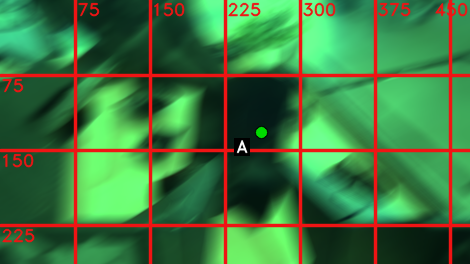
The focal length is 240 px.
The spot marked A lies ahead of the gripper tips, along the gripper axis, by five centimetres.
